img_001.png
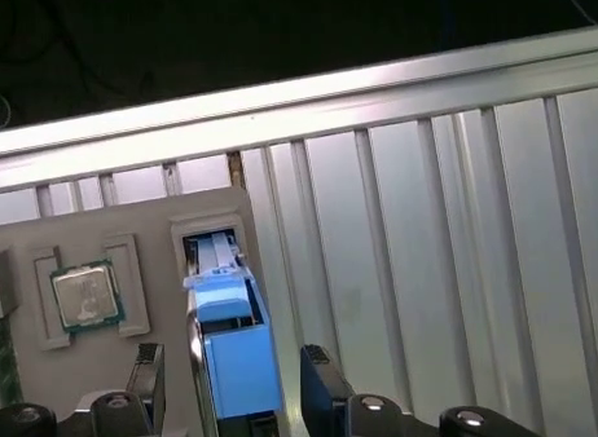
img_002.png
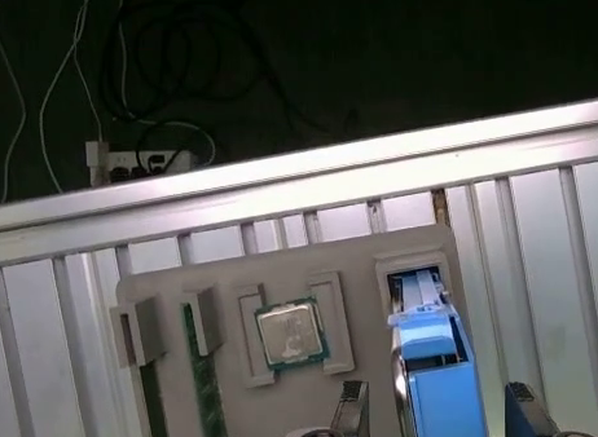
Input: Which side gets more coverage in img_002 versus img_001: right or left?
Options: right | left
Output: left
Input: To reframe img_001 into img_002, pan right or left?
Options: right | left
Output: left
